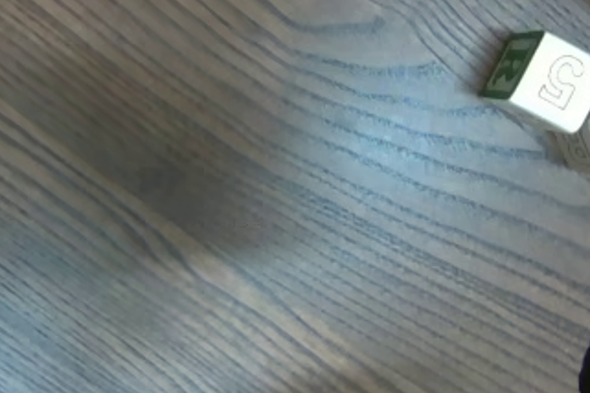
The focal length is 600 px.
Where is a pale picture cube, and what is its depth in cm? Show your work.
Location: (546, 81)
Opposite edges: (527, 116), (565, 43)
Size in pixels = sqrt((565 - 527)^2 + (116 - 43)^2) = 82 px
True size ≈ 3.1 cm
Depth = focal length * true size / size in pixels = 600 * 3.1 / 82 = 22.7 cm
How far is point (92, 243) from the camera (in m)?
0.253
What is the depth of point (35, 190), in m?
0.249
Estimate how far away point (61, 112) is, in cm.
24.7
